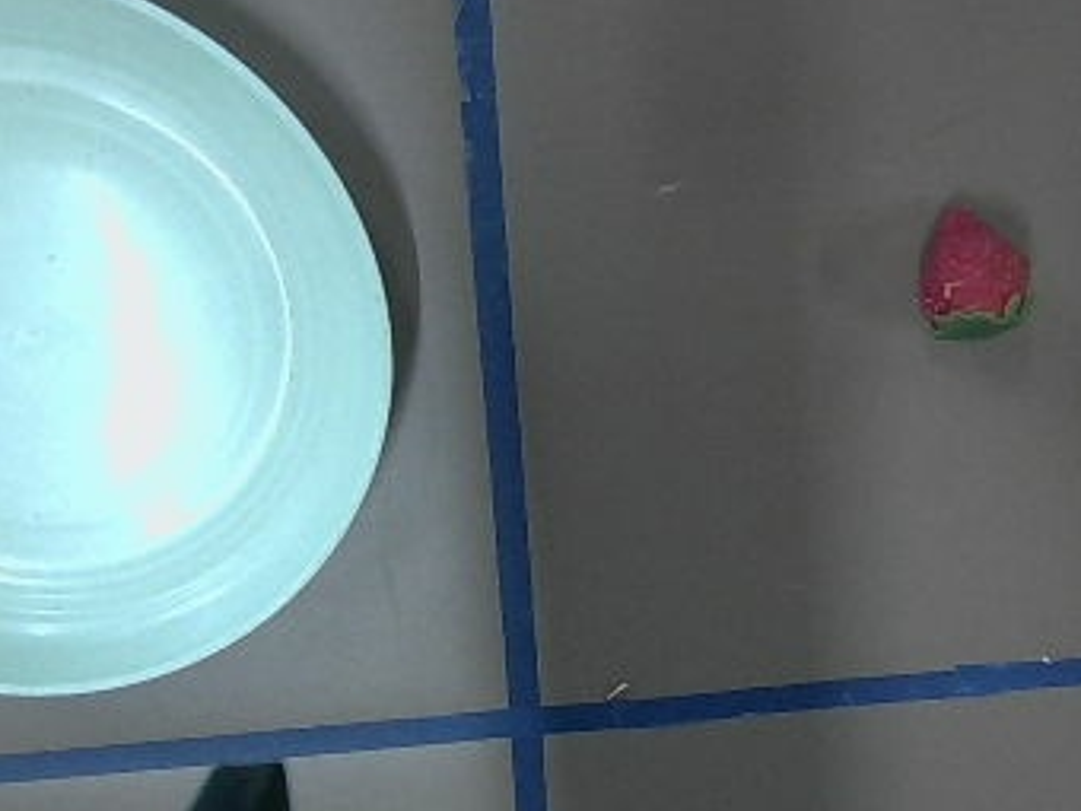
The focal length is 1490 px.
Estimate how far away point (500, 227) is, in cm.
41.8
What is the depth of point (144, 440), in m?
0.42
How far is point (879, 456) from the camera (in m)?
0.45
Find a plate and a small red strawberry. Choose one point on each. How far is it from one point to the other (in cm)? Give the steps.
Plate: at (1, 335), depth ~ 41.0 cm
Small red strawberry: at (974, 271), depth ~ 40.6 cm
Gap in the image plane ~ 26.8 cm
Depth gap = 41.0 - 40.6 = 0.4 cm
Straight-line distance = sqrt(gap in the image plane**2 + depth gap**2) = sqrt(26.8**2 + 0.4**2) = 26.8 cm
